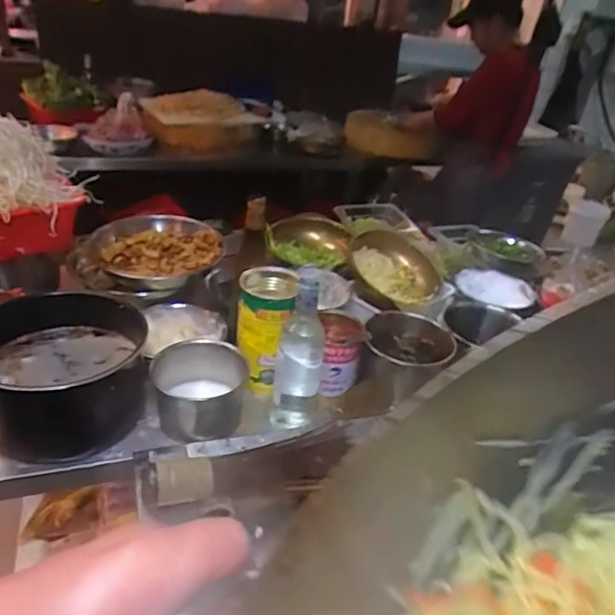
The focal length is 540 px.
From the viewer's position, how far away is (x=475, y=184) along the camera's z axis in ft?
5.853

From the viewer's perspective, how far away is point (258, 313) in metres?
0.789

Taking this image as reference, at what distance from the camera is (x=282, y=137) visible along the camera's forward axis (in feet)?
6.406

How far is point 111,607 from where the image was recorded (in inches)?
6.84

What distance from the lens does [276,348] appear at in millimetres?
805

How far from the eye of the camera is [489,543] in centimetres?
31.6

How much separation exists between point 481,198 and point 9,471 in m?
1.575

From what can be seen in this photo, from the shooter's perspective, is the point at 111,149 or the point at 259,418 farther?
the point at 111,149

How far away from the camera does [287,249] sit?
1188mm

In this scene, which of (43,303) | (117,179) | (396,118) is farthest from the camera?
(396,118)

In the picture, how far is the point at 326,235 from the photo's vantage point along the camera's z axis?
1.218m

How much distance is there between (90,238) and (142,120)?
810 mm

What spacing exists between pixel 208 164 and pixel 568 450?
1.742 m

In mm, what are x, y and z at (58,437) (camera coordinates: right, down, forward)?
(-389, 204, 833)

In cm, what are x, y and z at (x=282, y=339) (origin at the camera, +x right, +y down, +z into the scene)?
(-3.7, 4.8, 78.9)

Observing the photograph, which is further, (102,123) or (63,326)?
(102,123)

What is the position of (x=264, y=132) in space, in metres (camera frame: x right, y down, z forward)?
(-0.145, -0.596, 1.826)

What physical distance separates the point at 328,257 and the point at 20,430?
0.670 metres

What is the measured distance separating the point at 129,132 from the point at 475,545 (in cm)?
168.2

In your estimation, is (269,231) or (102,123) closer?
(269,231)

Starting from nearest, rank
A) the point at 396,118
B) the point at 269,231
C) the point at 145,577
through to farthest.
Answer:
the point at 145,577 → the point at 269,231 → the point at 396,118

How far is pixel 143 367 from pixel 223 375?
0.396 ft

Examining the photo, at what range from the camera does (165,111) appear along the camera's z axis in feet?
5.840
